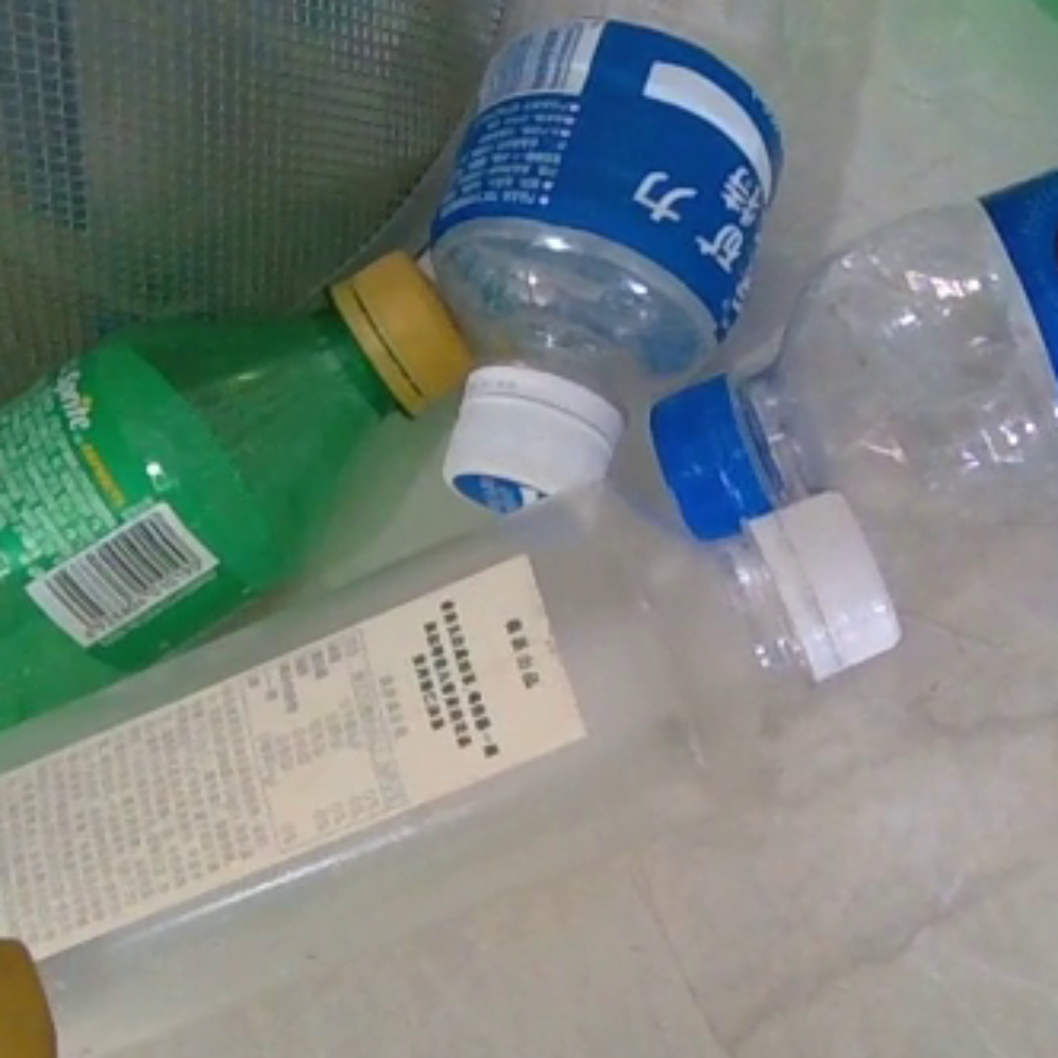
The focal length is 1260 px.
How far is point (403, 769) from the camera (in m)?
0.197
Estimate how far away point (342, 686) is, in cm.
20.5
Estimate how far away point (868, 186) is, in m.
0.284
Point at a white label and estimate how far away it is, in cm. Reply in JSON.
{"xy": [444, 693], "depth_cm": 20.0}
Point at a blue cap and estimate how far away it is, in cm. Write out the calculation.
Pixel: (705, 438)
Opposite edges: (666, 481), (759, 440)
Span in the image = √((759 - 666)² + (481 - 440)²) = 102 px
Real span ≈ 1.9 cm
Depth = focal length × real span / span in the image = 1260 × 1.9 / 102 = 23.5 cm
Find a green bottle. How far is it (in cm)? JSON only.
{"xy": [97, 524], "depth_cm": 22.9}
